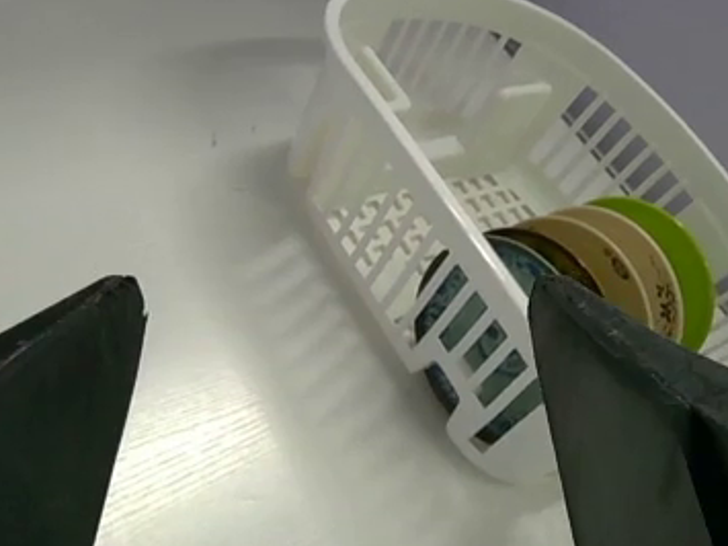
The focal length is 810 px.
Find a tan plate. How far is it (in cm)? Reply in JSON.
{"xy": [626, 232], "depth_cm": 58.0}
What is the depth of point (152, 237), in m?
0.585
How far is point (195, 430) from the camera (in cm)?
50.4
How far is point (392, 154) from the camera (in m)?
0.530
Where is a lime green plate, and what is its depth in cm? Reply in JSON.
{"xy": [683, 253], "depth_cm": 60.1}
